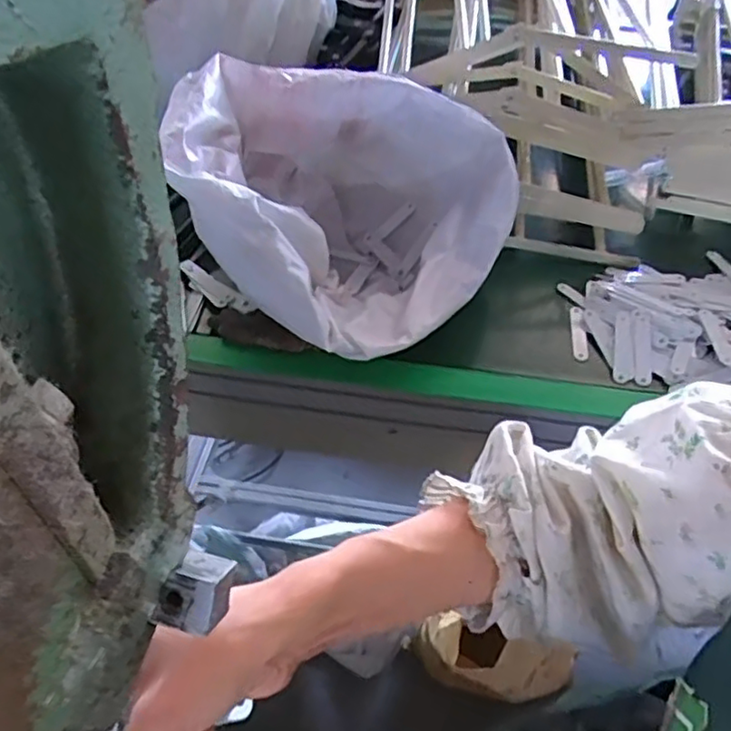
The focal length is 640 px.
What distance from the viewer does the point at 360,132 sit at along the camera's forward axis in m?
0.757

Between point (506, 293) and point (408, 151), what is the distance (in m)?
0.327

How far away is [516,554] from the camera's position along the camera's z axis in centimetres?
33.0

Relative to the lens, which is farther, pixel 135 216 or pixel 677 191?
pixel 677 191

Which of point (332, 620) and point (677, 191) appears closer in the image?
point (332, 620)

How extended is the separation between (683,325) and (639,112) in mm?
286

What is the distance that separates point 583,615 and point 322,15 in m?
1.013

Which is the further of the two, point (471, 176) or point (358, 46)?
point (358, 46)

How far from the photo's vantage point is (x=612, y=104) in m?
0.839

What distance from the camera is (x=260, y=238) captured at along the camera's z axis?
59.9 cm

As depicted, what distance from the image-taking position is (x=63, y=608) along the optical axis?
145mm

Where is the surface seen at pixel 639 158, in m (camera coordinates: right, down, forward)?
(0.376, -0.284, 0.877)

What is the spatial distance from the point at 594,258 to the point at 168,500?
78.7 cm

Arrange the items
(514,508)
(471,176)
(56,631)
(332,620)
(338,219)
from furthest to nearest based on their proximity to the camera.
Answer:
(338,219)
(471,176)
(514,508)
(332,620)
(56,631)

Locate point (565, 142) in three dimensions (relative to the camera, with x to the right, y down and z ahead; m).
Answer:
(0.277, -0.309, 0.887)

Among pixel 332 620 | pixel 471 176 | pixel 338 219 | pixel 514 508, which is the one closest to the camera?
pixel 332 620

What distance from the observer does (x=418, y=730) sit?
1255 millimetres

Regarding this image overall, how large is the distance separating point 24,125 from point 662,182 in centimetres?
92.2

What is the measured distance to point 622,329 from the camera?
0.754 metres

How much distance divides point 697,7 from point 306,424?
3.540ft

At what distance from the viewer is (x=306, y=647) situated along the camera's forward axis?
11.59 inches

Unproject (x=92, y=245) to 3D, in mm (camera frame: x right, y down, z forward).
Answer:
(-71, -31, 167)

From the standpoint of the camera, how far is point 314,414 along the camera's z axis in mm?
804
